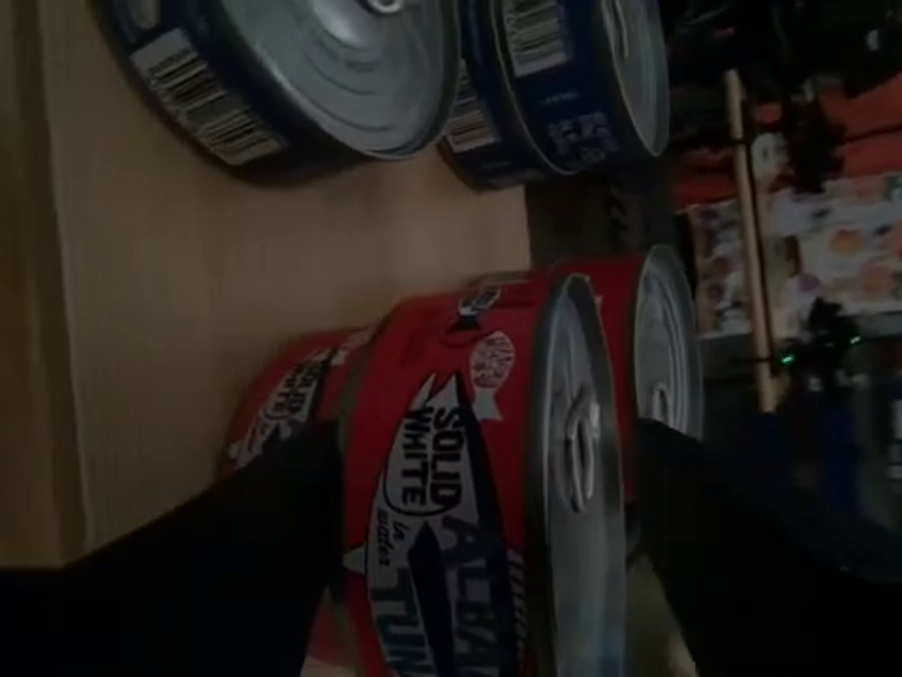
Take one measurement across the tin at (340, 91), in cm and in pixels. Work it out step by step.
Real span ~ 7.5 cm
Endpoints: (141, 91), (453, 91)
Span in pixels = 453 - 141 = 312 px
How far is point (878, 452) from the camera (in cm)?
340.3
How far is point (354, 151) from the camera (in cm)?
13.0
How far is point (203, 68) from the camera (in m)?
0.12
